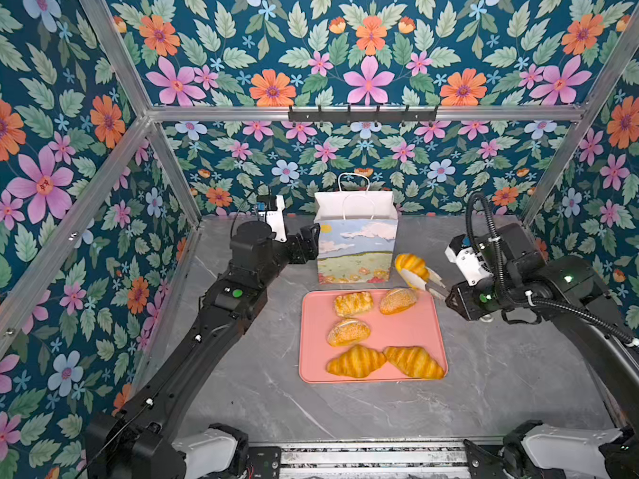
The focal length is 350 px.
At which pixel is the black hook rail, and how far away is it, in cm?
(349, 115), 92.3 cm
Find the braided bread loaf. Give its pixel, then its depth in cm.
(347, 305), 96.3 cm
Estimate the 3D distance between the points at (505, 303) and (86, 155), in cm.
89.8
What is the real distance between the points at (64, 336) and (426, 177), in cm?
103.4
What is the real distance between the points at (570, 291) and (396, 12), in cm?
68.8
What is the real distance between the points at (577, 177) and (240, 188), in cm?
104.3
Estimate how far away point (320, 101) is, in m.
0.940
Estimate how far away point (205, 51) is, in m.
0.839
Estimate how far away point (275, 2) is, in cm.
75.6
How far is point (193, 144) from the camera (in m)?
1.044
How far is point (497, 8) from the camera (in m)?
0.763
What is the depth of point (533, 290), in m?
0.453
